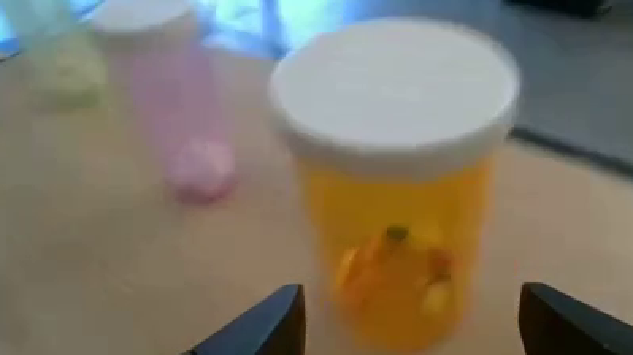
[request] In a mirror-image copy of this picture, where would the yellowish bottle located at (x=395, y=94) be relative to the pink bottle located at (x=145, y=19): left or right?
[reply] left
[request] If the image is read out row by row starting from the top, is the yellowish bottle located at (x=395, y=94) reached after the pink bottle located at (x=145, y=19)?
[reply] yes
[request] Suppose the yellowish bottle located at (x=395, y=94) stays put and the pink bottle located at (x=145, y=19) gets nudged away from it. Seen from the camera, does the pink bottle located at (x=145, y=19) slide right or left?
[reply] left
